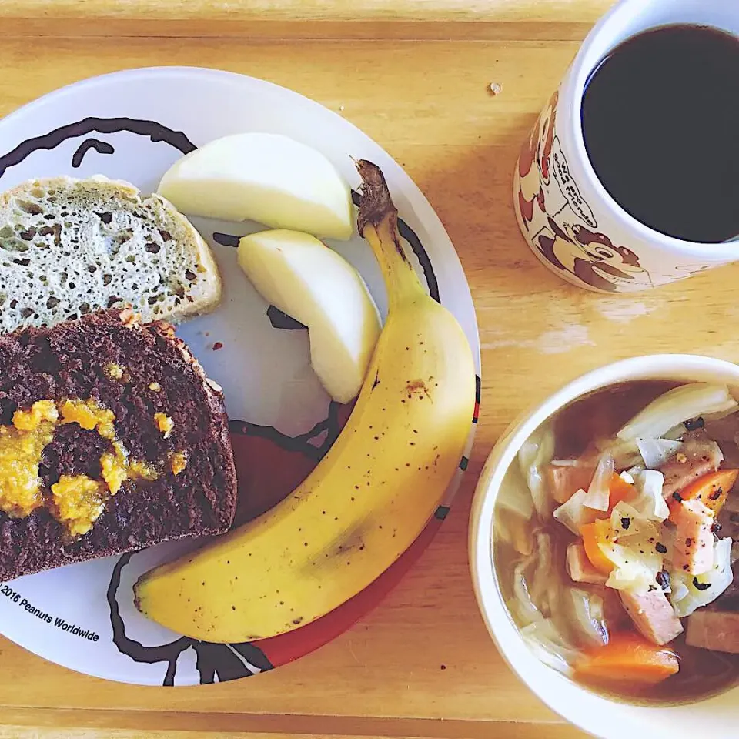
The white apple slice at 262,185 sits 42.6 centimeters from the camera.
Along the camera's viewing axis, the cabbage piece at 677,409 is 39.8 centimeters out.
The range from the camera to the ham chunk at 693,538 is 38.7 centimeters.
